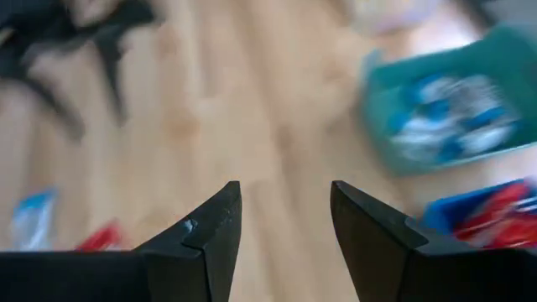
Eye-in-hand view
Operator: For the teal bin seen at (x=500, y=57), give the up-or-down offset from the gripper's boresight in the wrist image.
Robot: 46 mm up.
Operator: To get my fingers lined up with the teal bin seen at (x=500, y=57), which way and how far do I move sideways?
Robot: 262 mm to the right.
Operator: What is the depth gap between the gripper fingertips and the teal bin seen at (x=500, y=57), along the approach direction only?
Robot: 241 mm.
